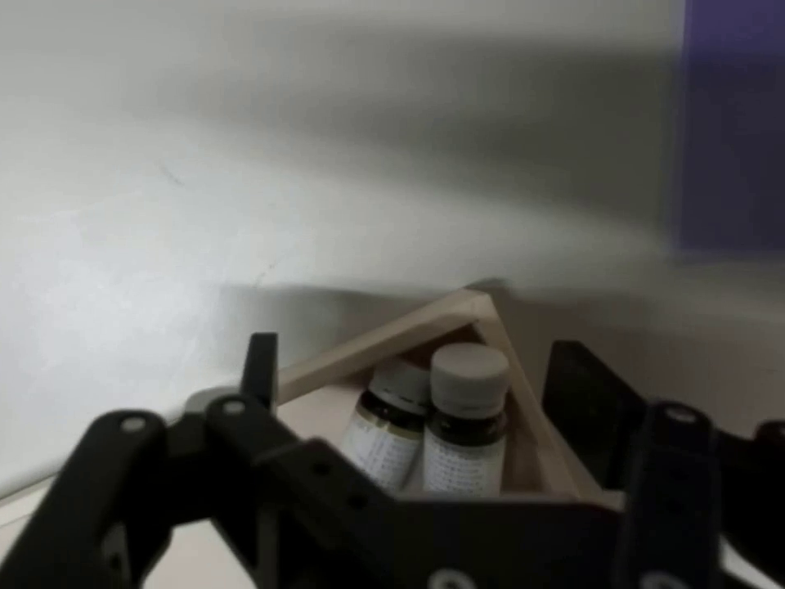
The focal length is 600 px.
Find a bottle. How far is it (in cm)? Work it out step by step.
Position in the image: (464, 440)
Edges: (428, 416), (506, 422)
Apparent size = √((506 - 428)² + (422 - 416)²) = 78 px
Real size ≈ 2.2 cm
Distance from the camera = focal length · real size / apparent size = 600 · 2.2 / 78 = 16.9 cm
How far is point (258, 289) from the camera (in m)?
0.206
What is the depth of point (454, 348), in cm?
18.2
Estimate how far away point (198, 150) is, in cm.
20.1
